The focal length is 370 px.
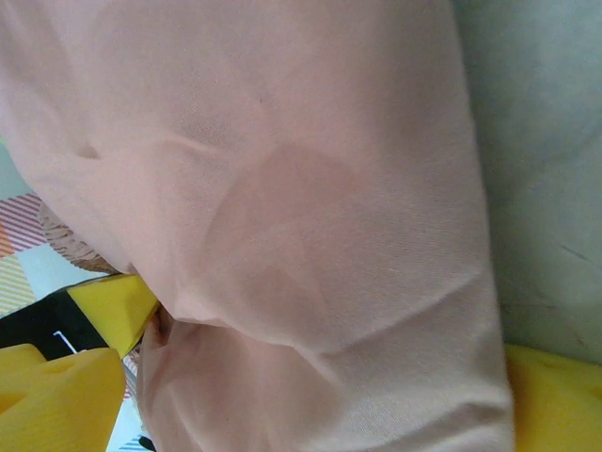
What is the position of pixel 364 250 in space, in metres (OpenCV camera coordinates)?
(0.013, 0.004, 0.069)

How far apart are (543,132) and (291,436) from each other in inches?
3.52

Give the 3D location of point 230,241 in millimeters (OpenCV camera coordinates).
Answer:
(-15, 3, 87)

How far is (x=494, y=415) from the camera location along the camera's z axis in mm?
68

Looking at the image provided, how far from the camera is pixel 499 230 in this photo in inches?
3.19

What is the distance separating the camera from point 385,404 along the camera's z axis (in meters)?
0.071

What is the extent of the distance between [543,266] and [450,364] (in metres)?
0.031

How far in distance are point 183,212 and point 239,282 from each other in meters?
0.024

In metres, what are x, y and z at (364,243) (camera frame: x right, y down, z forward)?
(0.013, 0.003, 0.069)

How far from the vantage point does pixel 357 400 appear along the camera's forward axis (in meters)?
0.073

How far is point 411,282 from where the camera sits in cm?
6.6

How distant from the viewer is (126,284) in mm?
234

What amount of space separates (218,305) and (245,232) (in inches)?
0.89

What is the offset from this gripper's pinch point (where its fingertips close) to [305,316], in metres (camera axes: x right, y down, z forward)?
(0.000, -0.017, -0.016)

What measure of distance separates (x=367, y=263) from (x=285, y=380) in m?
0.042

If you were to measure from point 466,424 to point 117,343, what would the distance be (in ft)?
0.746

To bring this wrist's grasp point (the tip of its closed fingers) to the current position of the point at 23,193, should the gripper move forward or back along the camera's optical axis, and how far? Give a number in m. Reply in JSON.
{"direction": "forward", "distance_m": 0.507}

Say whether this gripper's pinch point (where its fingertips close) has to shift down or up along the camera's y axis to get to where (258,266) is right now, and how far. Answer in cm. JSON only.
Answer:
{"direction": "up", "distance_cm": 2.6}

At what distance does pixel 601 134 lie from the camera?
6.3 centimetres

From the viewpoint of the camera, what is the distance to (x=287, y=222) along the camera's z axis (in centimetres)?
7.7

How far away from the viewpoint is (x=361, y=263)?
0.070 metres

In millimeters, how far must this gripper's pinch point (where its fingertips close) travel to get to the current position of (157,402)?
101
